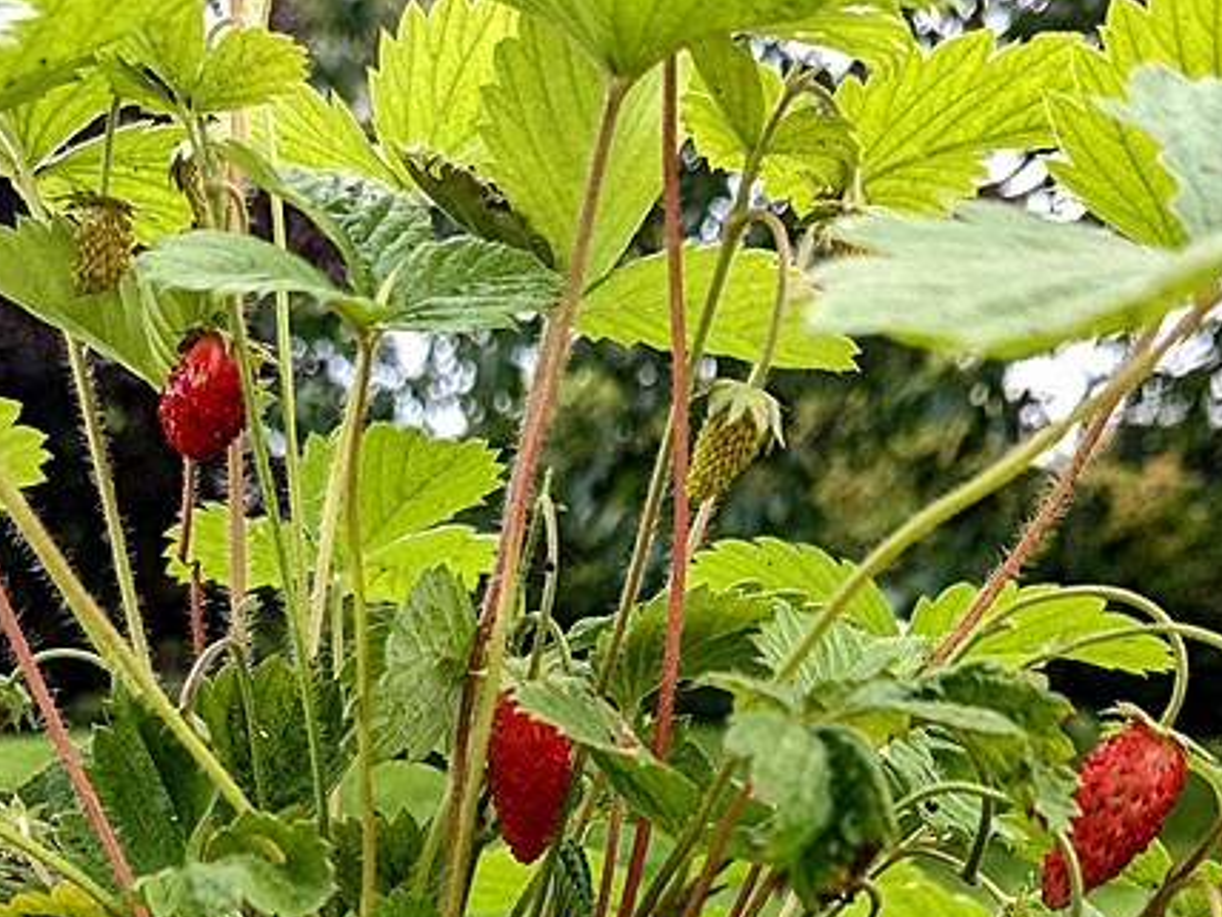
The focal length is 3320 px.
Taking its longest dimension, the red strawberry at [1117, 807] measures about 0.018 meters.
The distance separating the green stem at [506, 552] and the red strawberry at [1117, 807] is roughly 0.057 meters.
